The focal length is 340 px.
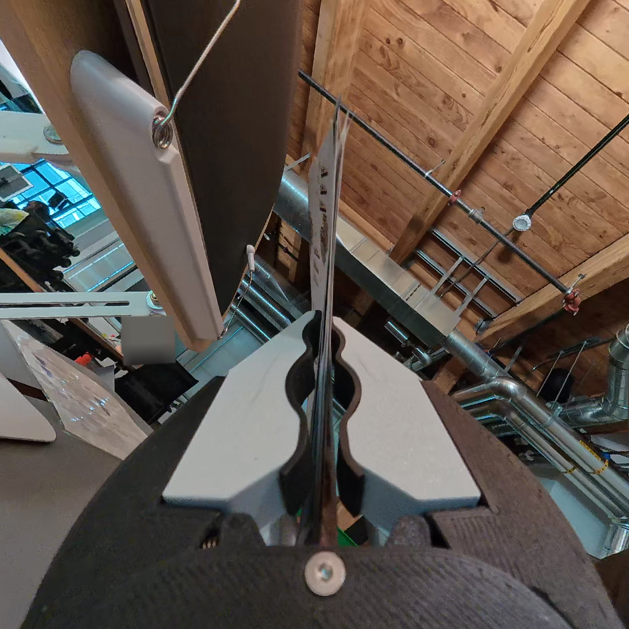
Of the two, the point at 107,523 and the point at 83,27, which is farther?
the point at 83,27

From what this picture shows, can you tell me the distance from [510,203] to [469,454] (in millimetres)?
3125

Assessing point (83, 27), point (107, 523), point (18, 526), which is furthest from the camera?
point (18, 526)

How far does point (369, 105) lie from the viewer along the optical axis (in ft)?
9.88

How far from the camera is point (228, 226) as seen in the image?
0.26m

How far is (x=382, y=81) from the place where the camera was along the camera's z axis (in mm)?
2806

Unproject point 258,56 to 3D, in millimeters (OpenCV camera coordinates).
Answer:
(-33, -159, 230)

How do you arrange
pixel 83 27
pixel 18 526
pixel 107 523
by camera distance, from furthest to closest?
pixel 18 526
pixel 83 27
pixel 107 523

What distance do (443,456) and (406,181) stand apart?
3489mm

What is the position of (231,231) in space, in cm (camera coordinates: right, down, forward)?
(-6.4, -6.3, 27.8)

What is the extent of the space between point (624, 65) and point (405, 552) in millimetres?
2756

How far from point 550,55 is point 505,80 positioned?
0.28 metres

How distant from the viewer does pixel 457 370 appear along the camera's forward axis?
3306 mm

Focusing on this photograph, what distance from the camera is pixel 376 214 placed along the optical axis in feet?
12.25

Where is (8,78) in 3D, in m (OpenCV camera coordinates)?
(-4.506, -3.433, 5.602)

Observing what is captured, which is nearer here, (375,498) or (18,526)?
(375,498)

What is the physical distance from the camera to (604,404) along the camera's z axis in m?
2.23

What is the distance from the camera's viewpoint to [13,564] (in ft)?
0.41

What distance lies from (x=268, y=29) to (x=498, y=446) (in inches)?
10.91

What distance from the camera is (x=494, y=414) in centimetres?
280.4

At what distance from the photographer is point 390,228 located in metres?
3.71

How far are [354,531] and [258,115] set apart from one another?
2.48 metres
